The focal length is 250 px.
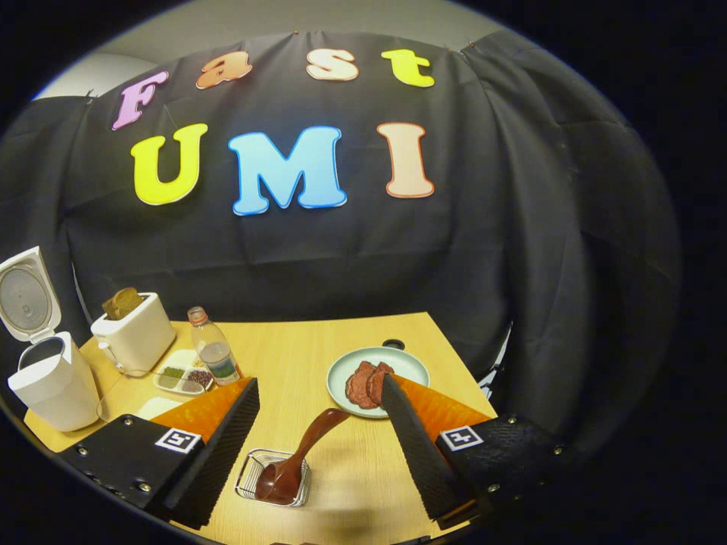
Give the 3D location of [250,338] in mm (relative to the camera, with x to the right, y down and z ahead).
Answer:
(-297, 203, 578)

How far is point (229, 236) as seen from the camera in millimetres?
661

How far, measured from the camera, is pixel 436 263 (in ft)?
2.523

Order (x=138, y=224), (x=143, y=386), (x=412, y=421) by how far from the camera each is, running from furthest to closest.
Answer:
1. (x=138, y=224)
2. (x=143, y=386)
3. (x=412, y=421)

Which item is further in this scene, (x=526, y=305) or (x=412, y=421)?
(x=526, y=305)

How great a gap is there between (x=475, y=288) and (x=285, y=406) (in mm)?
712

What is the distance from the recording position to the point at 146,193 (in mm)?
543

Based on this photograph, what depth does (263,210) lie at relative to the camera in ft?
2.164

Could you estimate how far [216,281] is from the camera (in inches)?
27.08

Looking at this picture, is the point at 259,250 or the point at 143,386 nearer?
the point at 143,386

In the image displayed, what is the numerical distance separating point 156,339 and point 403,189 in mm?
861

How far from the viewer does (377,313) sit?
0.791 m

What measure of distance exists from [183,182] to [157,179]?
12.1 centimetres

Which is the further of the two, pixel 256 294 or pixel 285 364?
pixel 256 294

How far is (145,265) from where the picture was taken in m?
0.617

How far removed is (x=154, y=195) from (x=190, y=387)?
2.327 feet

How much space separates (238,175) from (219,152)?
0.416ft

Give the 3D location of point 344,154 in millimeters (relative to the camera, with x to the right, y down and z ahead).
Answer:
(-43, -403, 656)

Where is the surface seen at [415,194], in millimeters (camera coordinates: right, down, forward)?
(169, -273, 712)

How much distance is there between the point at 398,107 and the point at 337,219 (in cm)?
50.7

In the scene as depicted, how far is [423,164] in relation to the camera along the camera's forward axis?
0.693 meters

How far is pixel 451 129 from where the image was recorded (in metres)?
0.669

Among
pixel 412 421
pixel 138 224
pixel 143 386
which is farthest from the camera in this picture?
pixel 138 224
